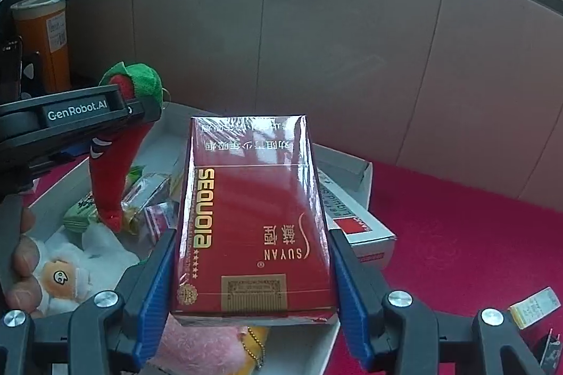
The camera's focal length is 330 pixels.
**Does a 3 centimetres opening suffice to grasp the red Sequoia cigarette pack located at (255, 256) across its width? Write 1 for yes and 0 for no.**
0

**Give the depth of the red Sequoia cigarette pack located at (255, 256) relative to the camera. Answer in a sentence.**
The estimated depth of the red Sequoia cigarette pack located at (255, 256) from the camera is 102 millimetres.

